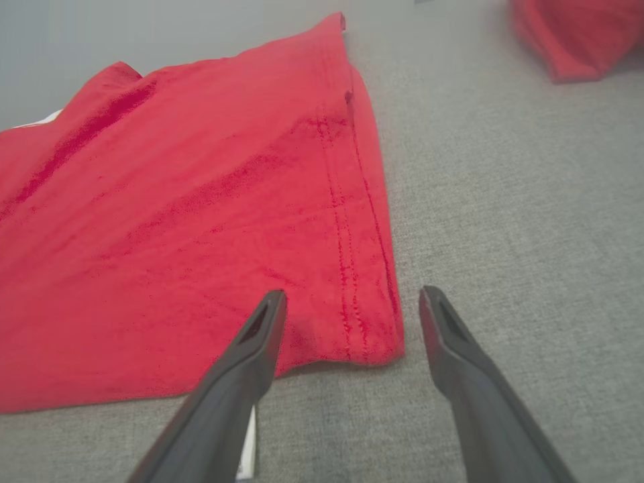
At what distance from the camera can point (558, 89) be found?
17.3cm

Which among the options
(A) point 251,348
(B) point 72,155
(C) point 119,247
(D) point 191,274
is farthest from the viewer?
(B) point 72,155

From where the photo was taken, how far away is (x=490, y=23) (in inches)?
9.76

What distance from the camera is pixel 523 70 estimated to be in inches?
7.59

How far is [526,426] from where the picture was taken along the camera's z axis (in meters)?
0.055

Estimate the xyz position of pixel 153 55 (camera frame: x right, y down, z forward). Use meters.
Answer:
(-0.309, -0.343, 0.655)

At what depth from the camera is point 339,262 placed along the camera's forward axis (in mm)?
132

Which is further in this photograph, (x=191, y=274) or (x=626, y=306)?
(x=191, y=274)

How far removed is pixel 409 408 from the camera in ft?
0.329

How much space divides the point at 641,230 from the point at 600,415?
0.238 feet

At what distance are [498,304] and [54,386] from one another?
0.179 m

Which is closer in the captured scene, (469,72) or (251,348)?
(251,348)

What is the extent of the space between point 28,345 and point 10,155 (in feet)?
0.713

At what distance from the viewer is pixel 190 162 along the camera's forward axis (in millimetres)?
203

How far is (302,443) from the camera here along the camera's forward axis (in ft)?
0.338

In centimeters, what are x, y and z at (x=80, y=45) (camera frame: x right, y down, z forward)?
(-43.7, -35.5, 64.3)

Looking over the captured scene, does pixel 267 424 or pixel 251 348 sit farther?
pixel 267 424

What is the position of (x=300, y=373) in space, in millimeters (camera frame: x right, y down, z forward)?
(-8, 48, 117)

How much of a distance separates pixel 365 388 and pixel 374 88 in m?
0.186

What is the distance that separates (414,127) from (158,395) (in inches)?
6.79

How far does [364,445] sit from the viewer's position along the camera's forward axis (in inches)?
3.85

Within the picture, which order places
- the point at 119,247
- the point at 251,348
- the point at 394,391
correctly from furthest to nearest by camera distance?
the point at 119,247 → the point at 394,391 → the point at 251,348

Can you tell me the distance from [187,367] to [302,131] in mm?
130
